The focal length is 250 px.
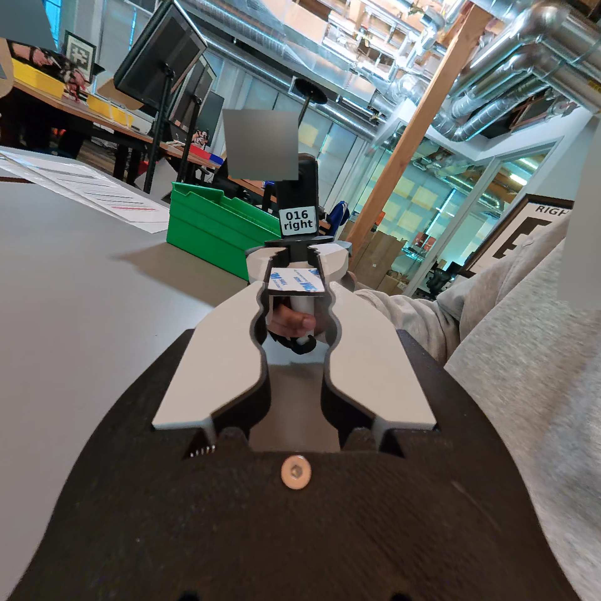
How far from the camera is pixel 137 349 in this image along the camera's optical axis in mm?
221

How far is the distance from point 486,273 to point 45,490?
0.445 m

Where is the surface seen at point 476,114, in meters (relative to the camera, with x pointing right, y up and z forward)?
(2.151, 2.273, 3.080)

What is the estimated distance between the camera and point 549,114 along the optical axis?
8.270 feet

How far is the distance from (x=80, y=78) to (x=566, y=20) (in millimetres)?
3755

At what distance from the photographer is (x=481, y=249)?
802 millimetres

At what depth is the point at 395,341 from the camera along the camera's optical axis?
87 mm

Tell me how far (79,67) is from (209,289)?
3.495 meters

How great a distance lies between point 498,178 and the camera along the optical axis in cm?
386.4

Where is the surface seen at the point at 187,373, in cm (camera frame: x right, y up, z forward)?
(-3.4, -2.2, 7.6)

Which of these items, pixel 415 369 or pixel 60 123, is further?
pixel 60 123

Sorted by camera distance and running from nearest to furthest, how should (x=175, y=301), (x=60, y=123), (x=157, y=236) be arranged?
1. (x=175, y=301)
2. (x=157, y=236)
3. (x=60, y=123)

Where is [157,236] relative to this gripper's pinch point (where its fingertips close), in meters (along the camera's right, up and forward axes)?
(-0.257, 0.106, 0.310)

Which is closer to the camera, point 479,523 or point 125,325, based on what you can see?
point 479,523

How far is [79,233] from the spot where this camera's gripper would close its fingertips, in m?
0.371

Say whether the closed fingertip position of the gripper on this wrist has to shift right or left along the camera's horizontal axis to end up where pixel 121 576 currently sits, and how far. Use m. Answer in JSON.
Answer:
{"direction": "left", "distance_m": 0.026}

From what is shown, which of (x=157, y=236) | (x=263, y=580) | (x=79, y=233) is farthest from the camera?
(x=157, y=236)

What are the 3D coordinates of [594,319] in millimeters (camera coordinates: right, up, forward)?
(222, -14, 190)

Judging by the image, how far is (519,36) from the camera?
5.697ft

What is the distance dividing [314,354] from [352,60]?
490.1 cm

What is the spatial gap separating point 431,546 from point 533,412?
0.709 feet

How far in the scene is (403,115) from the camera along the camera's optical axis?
3589 millimetres

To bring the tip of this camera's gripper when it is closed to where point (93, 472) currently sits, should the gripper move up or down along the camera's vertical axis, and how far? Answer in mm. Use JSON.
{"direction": "down", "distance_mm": 46}

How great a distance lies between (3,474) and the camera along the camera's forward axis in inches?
4.80

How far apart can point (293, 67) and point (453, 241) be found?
418.9cm

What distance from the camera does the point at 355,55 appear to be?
3.621 m

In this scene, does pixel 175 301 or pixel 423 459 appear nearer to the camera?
pixel 423 459
